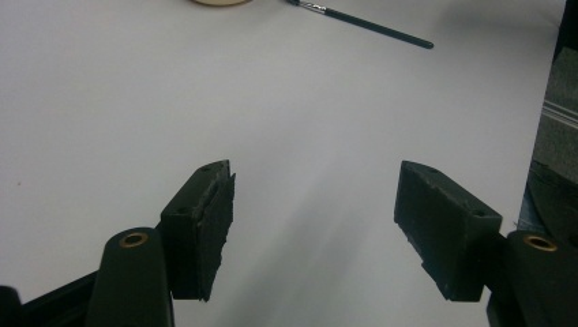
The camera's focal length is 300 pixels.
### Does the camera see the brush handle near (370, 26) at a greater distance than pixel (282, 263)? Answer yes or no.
yes

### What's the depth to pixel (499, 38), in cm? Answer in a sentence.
The range from the camera to pixel (499, 38) is 30.1 centimetres.

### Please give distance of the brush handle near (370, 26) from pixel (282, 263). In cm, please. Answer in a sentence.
The direct distance between the brush handle near (370, 26) and pixel (282, 263) works out to 24.8 centimetres.

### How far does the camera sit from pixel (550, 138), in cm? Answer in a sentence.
The z-distance from the camera to pixel (550, 138) is 116.4 centimetres.

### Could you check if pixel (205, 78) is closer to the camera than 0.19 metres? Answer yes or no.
no

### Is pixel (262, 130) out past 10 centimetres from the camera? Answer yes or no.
yes

